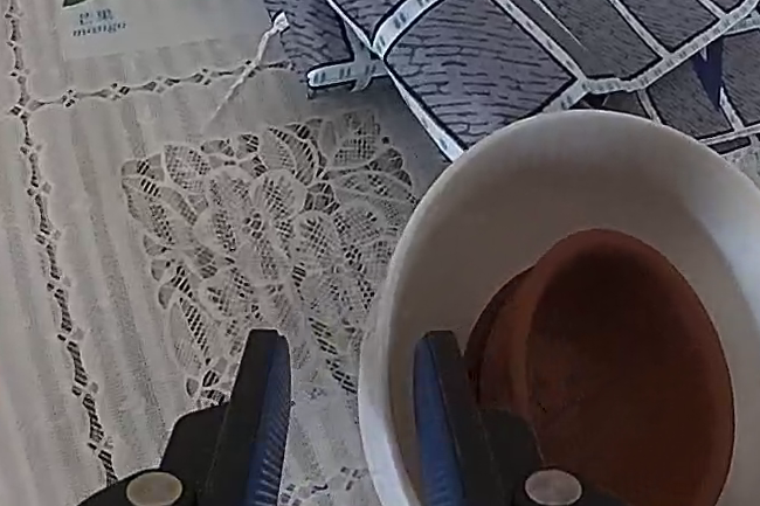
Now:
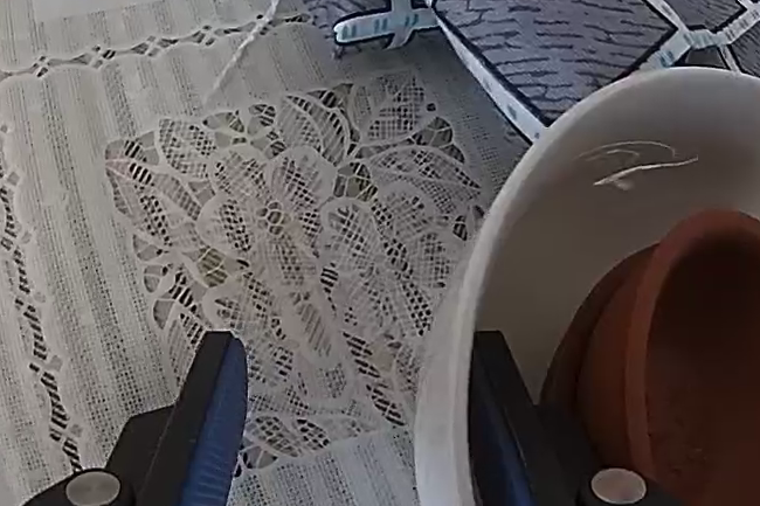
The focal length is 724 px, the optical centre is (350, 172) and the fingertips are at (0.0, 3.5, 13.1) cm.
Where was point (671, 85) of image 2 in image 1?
[558, 127]
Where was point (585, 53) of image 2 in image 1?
[499, 98]
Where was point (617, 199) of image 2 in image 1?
[519, 218]
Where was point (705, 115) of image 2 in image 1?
[589, 151]
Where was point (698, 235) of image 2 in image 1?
[580, 248]
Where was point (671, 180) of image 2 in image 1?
[563, 203]
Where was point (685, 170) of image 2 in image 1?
[574, 195]
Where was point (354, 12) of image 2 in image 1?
[324, 62]
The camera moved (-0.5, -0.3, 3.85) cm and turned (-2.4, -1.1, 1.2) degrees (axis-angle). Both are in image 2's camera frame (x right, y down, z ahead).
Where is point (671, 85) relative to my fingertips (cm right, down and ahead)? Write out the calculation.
In image 1: (558, 127)
Lens distortion: too large to triangulate
Depth ≈ 11.4 cm
Right of the camera ≈ 5.5 cm
Down from the camera ≈ -1.5 cm
Offset = (right, down, depth) − fingertips = (5.5, -1.5, 11.4) − (0.0, 3.5, 13.1) = (5.5, -5.0, -1.7) cm
Would closing now pinch that exact spot? no
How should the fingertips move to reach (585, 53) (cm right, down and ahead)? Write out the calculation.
In image 1: (499, 98)
Lens distortion: too large to triangulate
Depth ≈ 13.6 cm
Right of the camera ≈ 4.6 cm
Down from the camera ≈ -2.3 cm
Offset = (right, down, depth) − fingertips = (4.6, -2.3, 13.6) − (0.0, 3.5, 13.1) = (4.6, -5.8, 0.5) cm
Would closing now pinch that exact spot? no
